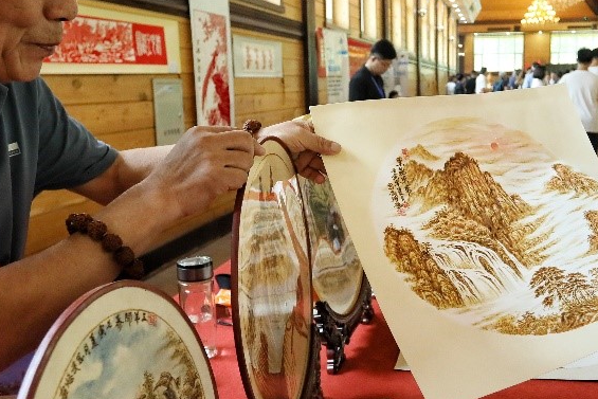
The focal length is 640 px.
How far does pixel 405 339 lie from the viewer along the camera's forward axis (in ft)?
2.71

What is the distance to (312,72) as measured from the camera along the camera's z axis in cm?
638

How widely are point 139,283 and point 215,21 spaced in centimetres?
389

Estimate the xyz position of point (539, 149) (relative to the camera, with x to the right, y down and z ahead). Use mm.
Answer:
(438, -90, 1118)

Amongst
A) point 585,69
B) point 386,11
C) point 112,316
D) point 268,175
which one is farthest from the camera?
point 386,11

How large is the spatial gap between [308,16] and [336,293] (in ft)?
17.4

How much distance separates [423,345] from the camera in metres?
0.83

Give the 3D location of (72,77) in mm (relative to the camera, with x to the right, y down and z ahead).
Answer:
(-984, -537, 2934)

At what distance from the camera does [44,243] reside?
2.77m

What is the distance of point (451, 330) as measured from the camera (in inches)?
33.9

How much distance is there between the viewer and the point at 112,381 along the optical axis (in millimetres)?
546

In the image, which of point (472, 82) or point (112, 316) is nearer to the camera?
point (112, 316)

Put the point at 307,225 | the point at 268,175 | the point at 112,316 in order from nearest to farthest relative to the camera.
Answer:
the point at 112,316 → the point at 268,175 → the point at 307,225

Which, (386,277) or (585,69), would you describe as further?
(585,69)

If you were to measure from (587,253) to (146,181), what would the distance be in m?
0.69

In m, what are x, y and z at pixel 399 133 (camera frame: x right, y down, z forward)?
(0.17, -0.11, 1.02)

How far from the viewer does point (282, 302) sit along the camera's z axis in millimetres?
895

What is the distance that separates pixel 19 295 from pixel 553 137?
900 millimetres

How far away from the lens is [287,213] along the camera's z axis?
953 mm

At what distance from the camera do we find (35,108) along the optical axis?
3.89 feet

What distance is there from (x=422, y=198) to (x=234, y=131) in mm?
311

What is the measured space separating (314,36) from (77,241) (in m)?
5.83

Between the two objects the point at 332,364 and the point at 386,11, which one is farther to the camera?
the point at 386,11
